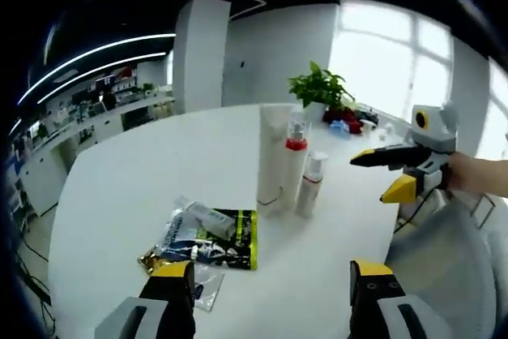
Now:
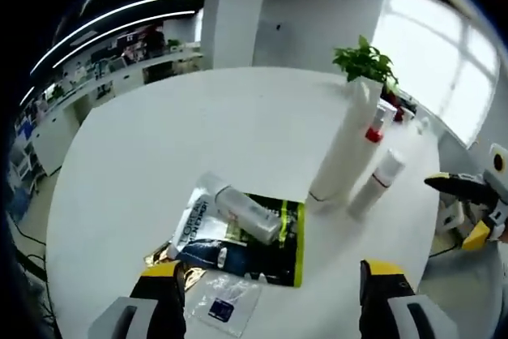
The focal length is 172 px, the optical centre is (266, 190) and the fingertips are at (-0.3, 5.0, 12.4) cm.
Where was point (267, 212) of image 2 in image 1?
[222, 215]
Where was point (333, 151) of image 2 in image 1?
[261, 162]
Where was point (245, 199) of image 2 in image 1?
[208, 209]
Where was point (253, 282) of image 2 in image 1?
[217, 268]
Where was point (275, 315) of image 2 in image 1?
[237, 292]
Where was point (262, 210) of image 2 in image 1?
[218, 214]
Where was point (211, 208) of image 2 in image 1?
[185, 221]
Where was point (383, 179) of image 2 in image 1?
[311, 177]
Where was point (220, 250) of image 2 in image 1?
[192, 247]
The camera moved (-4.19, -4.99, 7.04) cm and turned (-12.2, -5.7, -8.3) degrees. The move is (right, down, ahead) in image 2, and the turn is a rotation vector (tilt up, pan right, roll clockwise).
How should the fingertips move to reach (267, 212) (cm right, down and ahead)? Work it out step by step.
Match in image 1: (222, 215)
Lens distortion: small
Without the rotation = (222, 215) rotated by (12.2, 5.7, 8.3) degrees = (240, 173)
Parallax in y = 173 − 212 = -39 px
Pixels from centre = 173 − 190 = -17 px
Depth = (focal length × move down − pixels from centre × move ahead) / parallax = (172 × (-4.99) − (-17) × 7.04) / (-39) = (-858.28 − (-119.68)) / (-39) = -738.6 / (-39) = 18.9 cm
Right of the camera = (x − centre x) × depth / focal length = (267 − 266) × 18.9 / 172 = 0.1 cm
Down from the camera = (y − centre y) × depth / focal length = (212 − 190) × 18.9 / 172 = 2.4 cm
From the fingertips = (right, down, depth) − fingertips = (0.1, 2.4, 18.9) − (-0.3, 5.0, 12.4) = (0.4, -2.6, 6.5) cm
Between the fingers? no
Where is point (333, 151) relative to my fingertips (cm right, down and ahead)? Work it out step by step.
Match in image 1: (261, 162)
Lens distortion: too large to triangulate
Estimated depth ≈ 15.9 cm
Right of the camera ≈ 6.6 cm
Down from the camera ≈ -3.9 cm
From the fingertips = (right, down, depth) − fingertips = (6.6, -3.9, 15.9) − (-0.3, 5.0, 12.4) = (6.9, -8.9, 3.5) cm
Between the fingers? no
